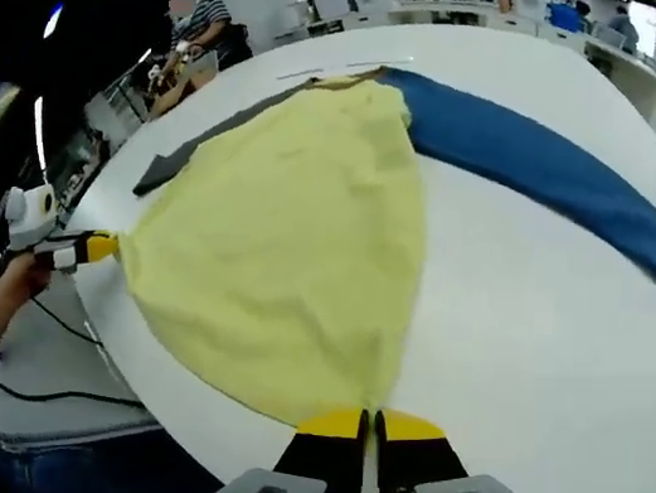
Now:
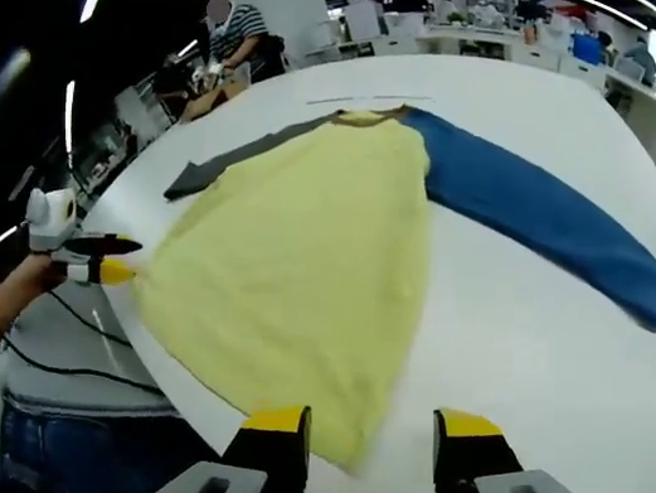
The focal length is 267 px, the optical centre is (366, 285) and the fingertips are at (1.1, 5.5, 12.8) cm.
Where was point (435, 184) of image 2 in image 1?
[421, 138]
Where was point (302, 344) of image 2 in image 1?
[295, 312]
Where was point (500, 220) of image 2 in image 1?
[494, 169]
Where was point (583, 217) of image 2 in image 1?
[580, 167]
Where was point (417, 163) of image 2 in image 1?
[399, 119]
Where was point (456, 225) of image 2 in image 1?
[449, 175]
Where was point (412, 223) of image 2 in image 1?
[400, 176]
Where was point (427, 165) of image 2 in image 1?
[410, 120]
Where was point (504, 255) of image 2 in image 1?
[502, 204]
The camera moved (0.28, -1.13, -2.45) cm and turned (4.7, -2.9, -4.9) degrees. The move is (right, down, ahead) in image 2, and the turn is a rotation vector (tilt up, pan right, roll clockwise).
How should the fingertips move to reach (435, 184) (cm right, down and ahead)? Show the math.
Match in image 1: (421, 138)
Lens distortion: too large to triangulate
Depth ≈ 23.8 cm
Right of the camera ≈ 6.7 cm
Down from the camera ≈ -9.6 cm
Offset = (right, down, depth) − fingertips = (6.7, -9.6, 23.8) − (1.1, 5.5, 12.8) = (5.6, -15.1, 11.0) cm
Between the fingers? no
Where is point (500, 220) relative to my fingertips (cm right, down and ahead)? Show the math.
Match in image 1: (494, 169)
Lens distortion: too large to triangulate
Depth ≈ 20.3 cm
Right of the camera ≈ 11.5 cm
Down from the camera ≈ -5.6 cm
Offset = (right, down, depth) − fingertips = (11.5, -5.6, 20.3) − (1.1, 5.5, 12.8) = (10.4, -11.1, 7.5) cm
Between the fingers? no
